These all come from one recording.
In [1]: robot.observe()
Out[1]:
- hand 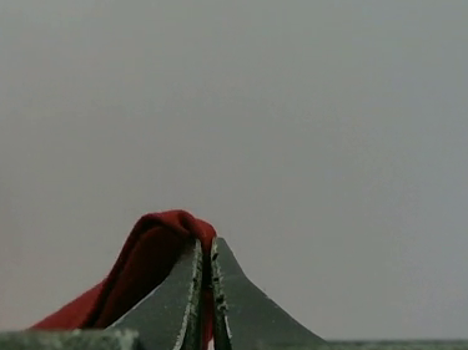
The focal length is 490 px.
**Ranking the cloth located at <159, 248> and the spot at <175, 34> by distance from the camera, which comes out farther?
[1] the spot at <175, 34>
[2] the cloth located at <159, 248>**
1

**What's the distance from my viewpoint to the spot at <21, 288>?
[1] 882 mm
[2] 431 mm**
1

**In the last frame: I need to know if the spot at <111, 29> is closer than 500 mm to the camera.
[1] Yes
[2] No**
2

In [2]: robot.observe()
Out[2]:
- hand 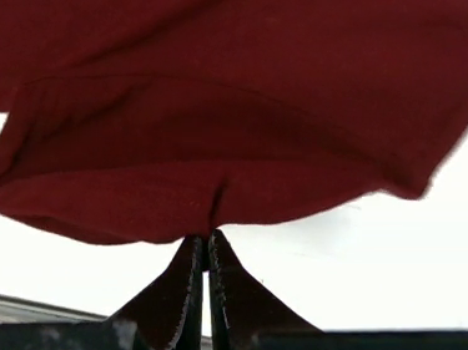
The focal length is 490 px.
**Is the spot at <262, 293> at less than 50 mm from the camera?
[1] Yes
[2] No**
2

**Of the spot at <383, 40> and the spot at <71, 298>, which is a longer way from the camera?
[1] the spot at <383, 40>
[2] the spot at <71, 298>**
2

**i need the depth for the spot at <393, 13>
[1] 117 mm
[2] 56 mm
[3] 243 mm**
3

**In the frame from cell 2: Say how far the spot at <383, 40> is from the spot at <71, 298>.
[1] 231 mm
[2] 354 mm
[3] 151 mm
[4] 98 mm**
1

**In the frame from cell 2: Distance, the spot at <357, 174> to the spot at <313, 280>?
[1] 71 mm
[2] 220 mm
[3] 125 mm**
1

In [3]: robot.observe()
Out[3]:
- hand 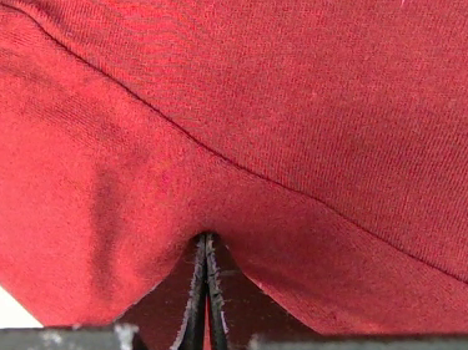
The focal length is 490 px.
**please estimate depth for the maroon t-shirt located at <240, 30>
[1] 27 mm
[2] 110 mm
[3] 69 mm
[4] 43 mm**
2

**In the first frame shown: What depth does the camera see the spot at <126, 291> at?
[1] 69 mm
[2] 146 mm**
2

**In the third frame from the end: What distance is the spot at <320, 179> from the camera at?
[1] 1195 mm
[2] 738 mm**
2

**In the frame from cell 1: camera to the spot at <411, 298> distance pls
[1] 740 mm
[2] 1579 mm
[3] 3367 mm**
1

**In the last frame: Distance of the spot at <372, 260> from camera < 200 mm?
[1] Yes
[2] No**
1

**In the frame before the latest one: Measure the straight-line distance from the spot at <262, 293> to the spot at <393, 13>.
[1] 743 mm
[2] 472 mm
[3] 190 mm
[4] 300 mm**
3

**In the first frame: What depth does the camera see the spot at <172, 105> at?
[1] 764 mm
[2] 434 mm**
1

